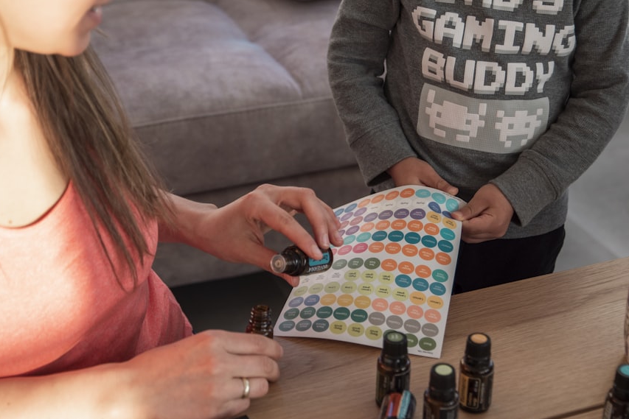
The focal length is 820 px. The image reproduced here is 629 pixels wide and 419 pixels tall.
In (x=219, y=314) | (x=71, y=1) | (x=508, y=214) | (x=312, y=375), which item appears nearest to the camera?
(x=71, y=1)

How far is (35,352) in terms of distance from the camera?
782 mm

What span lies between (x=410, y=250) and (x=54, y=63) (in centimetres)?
44

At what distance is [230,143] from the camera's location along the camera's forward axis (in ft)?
6.17

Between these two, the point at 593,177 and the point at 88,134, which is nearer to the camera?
the point at 88,134

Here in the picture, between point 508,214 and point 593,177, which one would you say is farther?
point 593,177

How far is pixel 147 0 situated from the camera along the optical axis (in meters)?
2.36

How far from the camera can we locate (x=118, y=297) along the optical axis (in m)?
0.84

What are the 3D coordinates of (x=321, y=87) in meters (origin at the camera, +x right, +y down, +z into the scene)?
(0.02, -0.29, 1.94)

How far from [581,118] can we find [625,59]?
10 centimetres

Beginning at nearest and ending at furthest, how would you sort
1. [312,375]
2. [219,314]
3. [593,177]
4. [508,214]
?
[312,375], [508,214], [219,314], [593,177]

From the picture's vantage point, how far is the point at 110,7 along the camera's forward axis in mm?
2276

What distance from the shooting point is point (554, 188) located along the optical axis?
3.75 ft

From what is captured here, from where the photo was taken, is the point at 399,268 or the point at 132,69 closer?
the point at 399,268

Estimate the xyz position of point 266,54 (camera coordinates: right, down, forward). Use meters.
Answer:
(-0.12, -0.39, 2.07)

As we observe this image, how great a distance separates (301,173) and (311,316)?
115 centimetres

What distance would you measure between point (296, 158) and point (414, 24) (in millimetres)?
838

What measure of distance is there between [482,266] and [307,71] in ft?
2.79

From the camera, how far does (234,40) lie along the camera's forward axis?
213 cm

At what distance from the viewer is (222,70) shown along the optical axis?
1.94 metres

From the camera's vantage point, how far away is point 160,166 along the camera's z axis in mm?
1843

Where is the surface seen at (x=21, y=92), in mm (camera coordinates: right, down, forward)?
(-283, -113, 786)

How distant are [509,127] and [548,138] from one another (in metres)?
0.06
